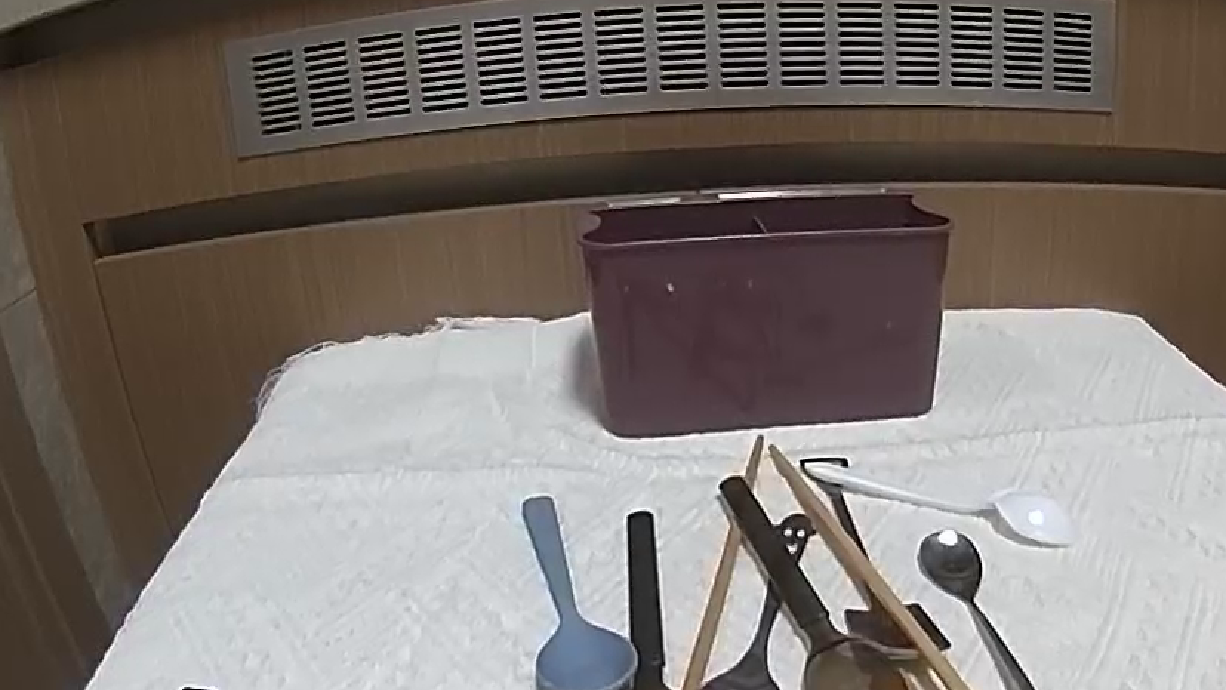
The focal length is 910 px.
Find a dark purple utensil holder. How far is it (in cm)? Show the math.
Position in the image: (788, 310)
Endpoints: (592, 324), (941, 300)
Size in pixels = sqrt((941 - 592)**2 + (324 - 300)**2) = 350 px
Actual size ~ 17.8 cm
Distance from the camera = focal length * actual size / size in pixels = 910 * 17.8 / 350 = 46.3 cm
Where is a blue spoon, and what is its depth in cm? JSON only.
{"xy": [582, 664], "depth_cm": 30.4}
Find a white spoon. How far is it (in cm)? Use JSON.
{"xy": [1017, 510], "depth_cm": 37.5}
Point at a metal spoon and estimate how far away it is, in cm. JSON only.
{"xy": [952, 563], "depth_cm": 35.3}
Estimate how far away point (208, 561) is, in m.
0.392
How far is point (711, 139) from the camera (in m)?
0.555
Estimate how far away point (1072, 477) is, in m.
0.408
